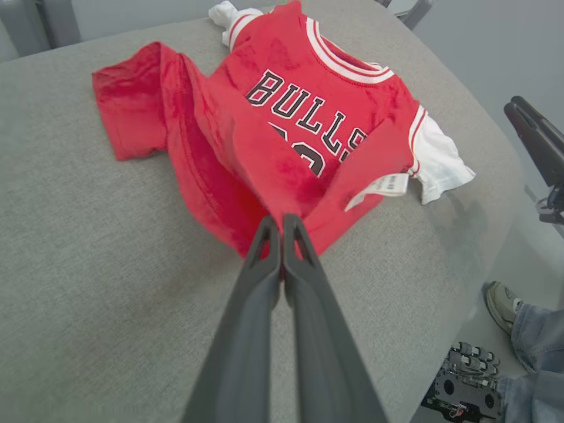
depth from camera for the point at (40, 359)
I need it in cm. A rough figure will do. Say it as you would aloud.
Nineteen centimetres
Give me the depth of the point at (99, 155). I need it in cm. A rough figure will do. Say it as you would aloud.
Twenty-five centimetres
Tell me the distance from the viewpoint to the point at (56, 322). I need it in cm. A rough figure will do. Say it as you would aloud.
Twenty centimetres
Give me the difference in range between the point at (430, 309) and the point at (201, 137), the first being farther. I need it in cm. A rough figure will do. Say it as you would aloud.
Eight centimetres
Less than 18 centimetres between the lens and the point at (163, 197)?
No
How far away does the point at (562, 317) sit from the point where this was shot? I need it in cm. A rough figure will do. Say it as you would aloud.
Sixty-four centimetres
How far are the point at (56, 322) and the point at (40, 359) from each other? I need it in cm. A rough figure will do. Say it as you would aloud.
Two centimetres
